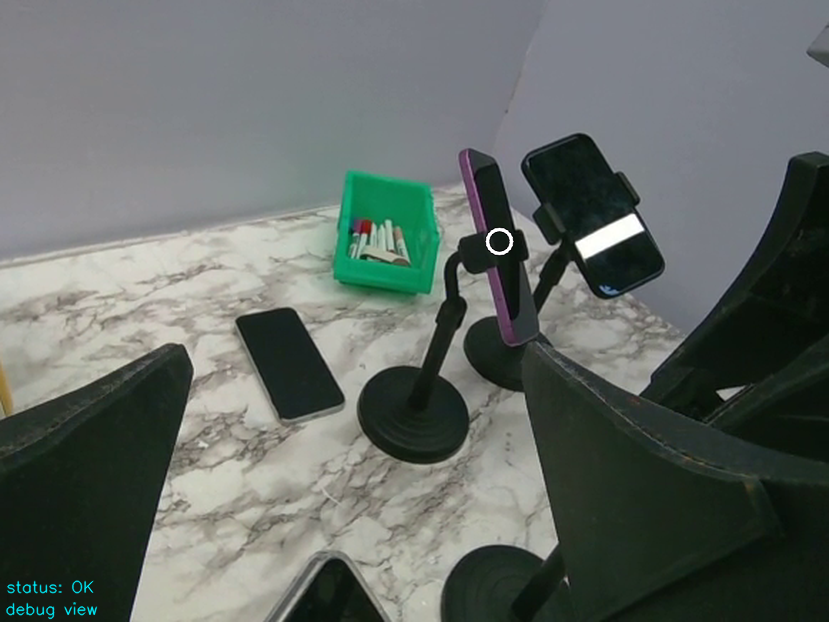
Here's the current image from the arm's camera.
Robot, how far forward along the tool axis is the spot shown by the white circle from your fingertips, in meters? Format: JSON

{"result_m": 0.206}

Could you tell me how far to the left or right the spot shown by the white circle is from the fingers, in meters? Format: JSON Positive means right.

{"right_m": 0.094}

